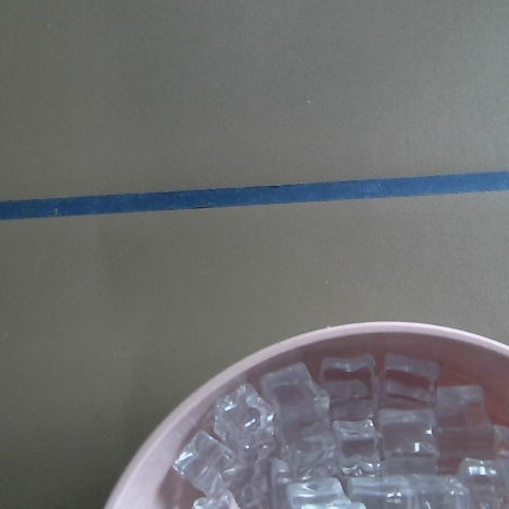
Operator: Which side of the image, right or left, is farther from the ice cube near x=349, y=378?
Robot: left
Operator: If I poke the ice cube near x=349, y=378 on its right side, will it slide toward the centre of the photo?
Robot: yes
